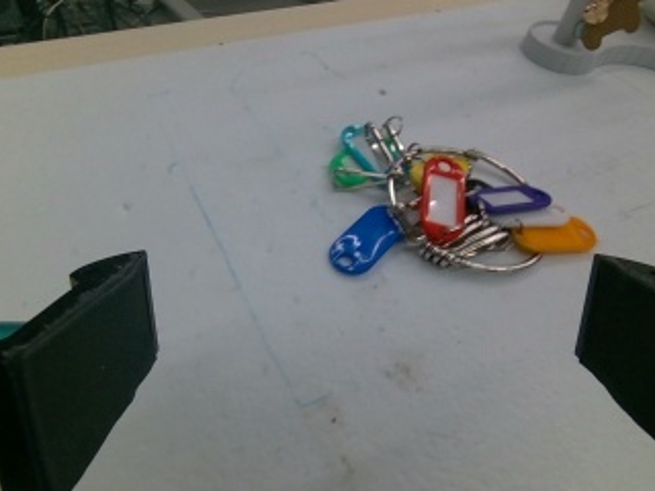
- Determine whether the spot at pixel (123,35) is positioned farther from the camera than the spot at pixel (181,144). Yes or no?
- Yes.
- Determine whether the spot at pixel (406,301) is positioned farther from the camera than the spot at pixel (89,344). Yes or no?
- Yes.
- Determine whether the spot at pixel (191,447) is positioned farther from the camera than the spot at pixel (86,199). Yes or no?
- No.
